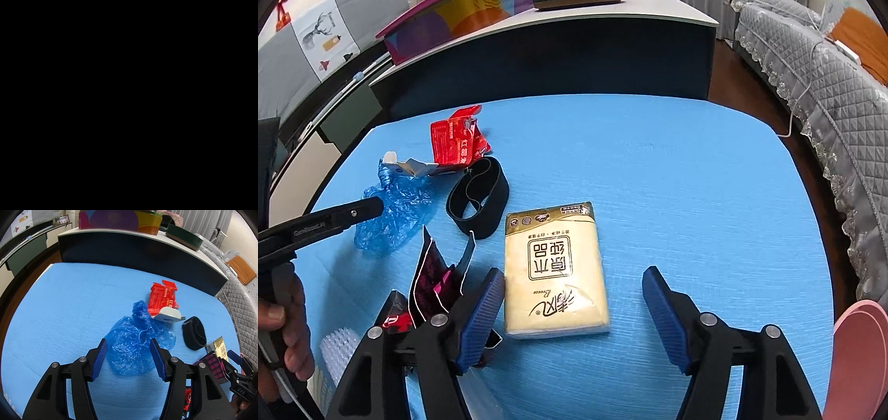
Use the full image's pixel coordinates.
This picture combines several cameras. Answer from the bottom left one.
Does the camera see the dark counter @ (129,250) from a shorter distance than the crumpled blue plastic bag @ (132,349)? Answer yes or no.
no

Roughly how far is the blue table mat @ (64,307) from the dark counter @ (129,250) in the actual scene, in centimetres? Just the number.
20.2

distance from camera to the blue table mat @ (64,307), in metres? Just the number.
0.158

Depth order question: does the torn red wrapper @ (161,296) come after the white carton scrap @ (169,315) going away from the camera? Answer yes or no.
yes

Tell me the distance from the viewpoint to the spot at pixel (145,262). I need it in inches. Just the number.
9.4

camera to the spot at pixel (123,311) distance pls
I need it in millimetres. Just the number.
175

